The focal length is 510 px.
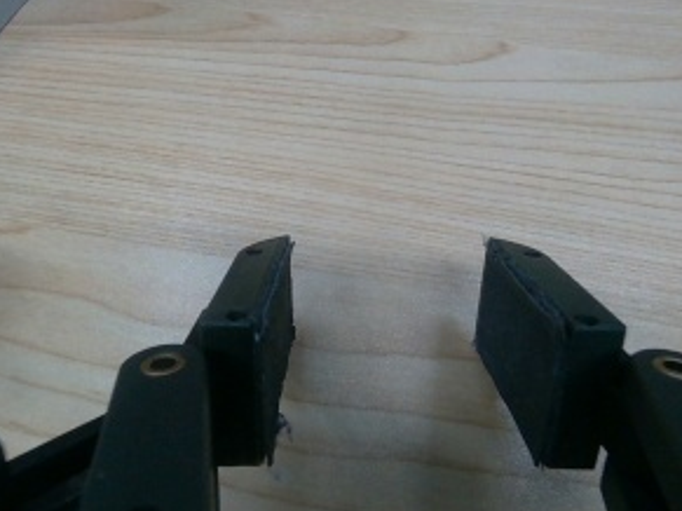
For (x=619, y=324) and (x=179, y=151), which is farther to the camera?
(x=179, y=151)

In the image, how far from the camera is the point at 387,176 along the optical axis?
139 millimetres

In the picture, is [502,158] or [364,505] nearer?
[364,505]

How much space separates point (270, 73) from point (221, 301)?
106 millimetres

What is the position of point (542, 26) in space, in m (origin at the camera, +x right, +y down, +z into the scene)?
(0.070, -0.079, 0.176)

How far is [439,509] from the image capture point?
0.10m

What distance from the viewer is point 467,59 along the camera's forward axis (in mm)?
166

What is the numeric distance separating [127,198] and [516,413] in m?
0.11

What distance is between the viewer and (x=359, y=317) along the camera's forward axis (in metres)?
0.12

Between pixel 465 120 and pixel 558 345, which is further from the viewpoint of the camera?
pixel 465 120

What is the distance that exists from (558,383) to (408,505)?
4.4 cm

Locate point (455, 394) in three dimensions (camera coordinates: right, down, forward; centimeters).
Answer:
(2.4, 2.9, 10.7)

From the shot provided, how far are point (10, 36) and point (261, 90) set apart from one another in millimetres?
90

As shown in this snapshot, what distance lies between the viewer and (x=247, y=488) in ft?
0.32

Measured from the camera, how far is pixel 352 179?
5.43 inches

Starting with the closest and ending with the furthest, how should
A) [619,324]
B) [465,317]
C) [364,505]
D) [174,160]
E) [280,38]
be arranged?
[619,324], [364,505], [465,317], [174,160], [280,38]

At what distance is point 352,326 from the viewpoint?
0.12 metres

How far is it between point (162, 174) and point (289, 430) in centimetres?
7.7

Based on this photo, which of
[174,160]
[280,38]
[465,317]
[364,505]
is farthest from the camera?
[280,38]

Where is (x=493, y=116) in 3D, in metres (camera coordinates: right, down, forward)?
(0.045, -0.042, 0.152)

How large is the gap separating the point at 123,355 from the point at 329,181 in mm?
67

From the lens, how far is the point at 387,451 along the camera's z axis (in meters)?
0.10

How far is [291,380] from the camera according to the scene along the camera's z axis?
108mm
